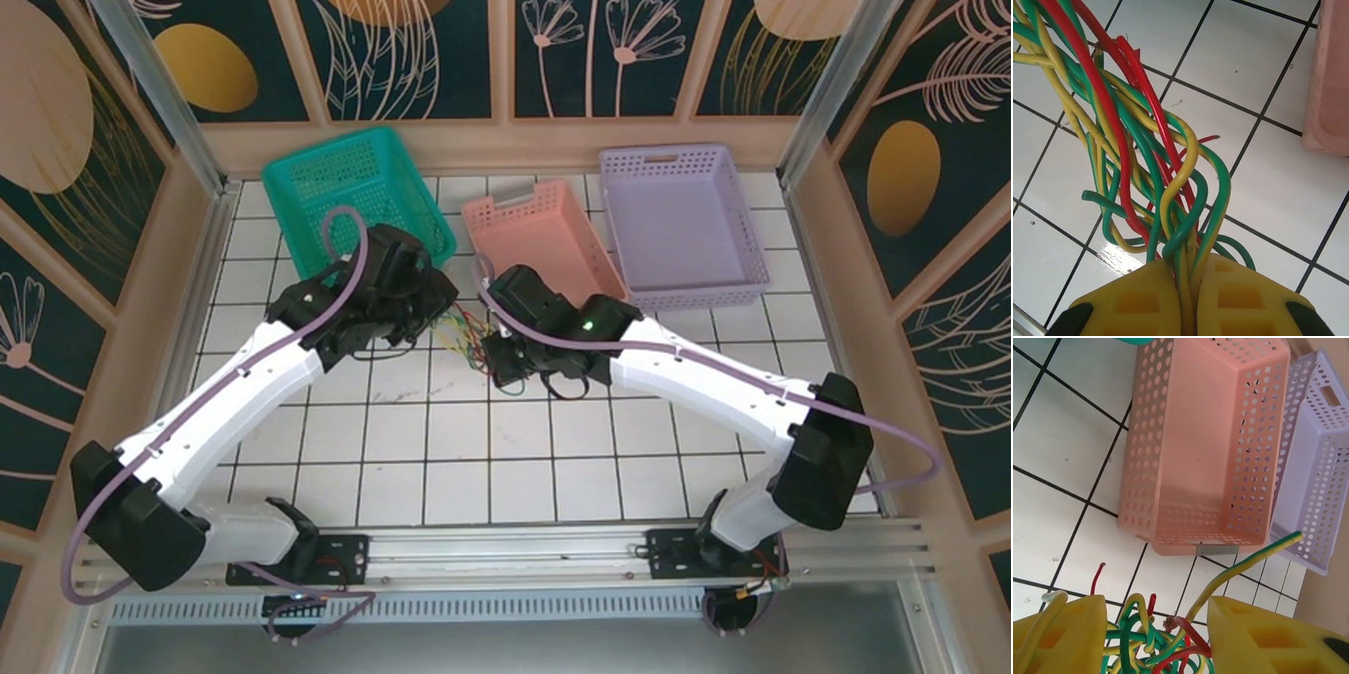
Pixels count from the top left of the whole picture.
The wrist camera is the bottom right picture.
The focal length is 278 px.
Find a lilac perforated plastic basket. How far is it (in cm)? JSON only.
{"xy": [1322, 457], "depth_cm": 62.6}
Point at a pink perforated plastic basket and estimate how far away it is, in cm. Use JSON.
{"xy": [1203, 443], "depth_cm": 41.1}
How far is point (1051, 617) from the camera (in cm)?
7.4
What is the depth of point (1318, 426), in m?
0.622
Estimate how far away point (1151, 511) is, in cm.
27.2
